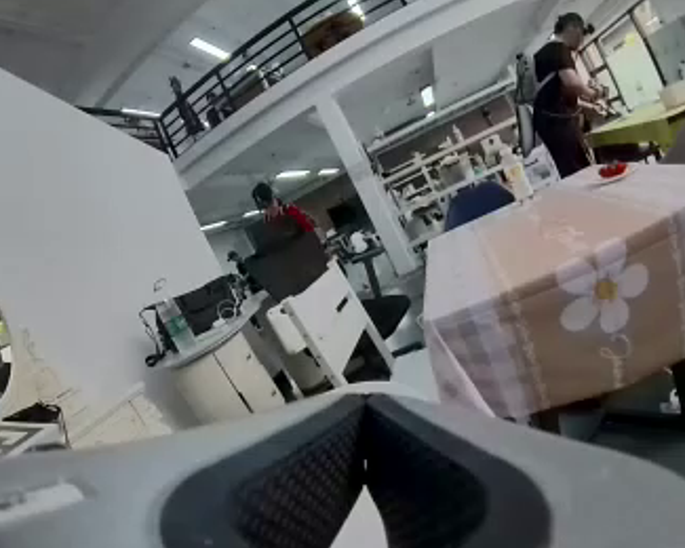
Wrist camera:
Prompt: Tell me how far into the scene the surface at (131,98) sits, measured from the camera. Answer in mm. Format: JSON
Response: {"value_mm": 4178}

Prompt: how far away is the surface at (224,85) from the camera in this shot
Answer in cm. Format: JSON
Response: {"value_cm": 374.3}

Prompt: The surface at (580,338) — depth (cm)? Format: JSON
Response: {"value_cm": 47.4}

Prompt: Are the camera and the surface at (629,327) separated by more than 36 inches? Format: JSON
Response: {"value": false}

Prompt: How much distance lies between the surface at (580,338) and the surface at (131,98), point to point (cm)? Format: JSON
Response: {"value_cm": 605.3}

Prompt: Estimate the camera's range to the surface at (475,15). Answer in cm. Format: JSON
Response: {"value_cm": 256.1}

